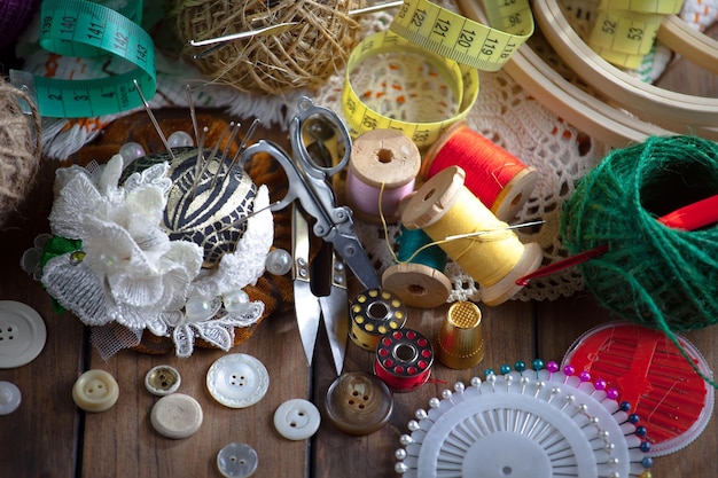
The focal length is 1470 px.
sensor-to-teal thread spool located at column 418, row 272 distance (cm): 57
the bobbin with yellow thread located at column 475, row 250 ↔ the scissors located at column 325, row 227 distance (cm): 6
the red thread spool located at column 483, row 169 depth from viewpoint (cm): 59
